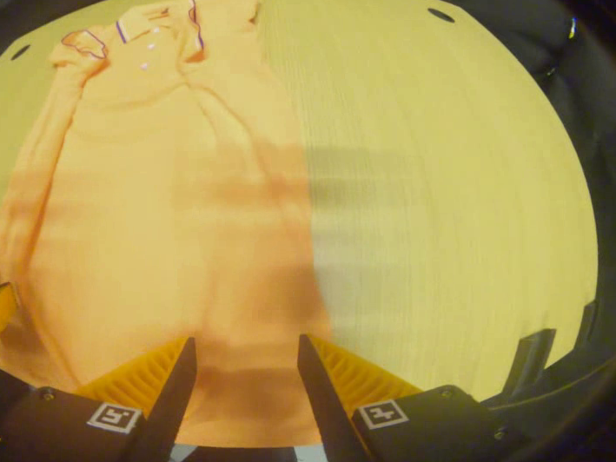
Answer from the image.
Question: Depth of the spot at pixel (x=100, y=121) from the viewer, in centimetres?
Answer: The camera is separated from the spot at pixel (x=100, y=121) by 17.0 cm.

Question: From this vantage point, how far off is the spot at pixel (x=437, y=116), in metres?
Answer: The spot at pixel (x=437, y=116) is at a depth of 0.224 m.

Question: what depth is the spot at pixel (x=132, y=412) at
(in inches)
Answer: In camera coordinates, the spot at pixel (x=132, y=412) has a depth of 2.2 in.

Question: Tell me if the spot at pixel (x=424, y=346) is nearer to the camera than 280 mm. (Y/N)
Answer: Y

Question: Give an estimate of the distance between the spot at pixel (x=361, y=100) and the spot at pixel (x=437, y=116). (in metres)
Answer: As the crow flies, the spot at pixel (x=361, y=100) to the spot at pixel (x=437, y=116) is 0.077 m.

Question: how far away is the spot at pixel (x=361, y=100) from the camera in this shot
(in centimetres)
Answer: The spot at pixel (x=361, y=100) lies at roughly 21.5 cm from the camera.

